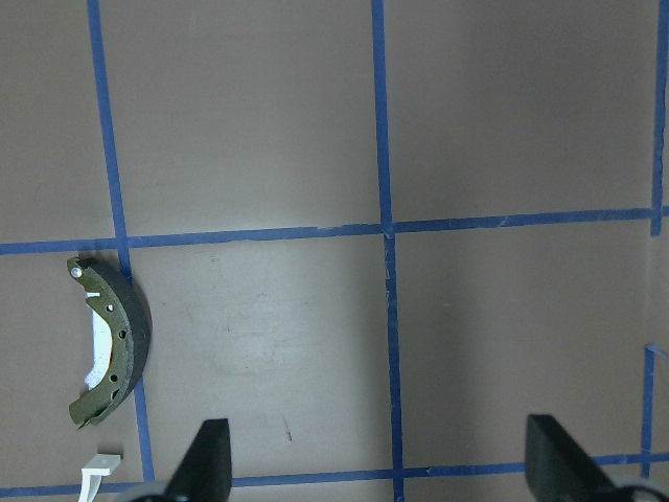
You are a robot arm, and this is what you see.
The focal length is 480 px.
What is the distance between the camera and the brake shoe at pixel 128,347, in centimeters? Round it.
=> 43 cm
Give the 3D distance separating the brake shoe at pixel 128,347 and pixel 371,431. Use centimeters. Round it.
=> 24 cm
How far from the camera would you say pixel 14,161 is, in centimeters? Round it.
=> 43 cm
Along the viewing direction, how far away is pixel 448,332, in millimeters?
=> 451 mm
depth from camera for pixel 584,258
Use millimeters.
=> 442 mm
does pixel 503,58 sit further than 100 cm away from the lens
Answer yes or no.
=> no
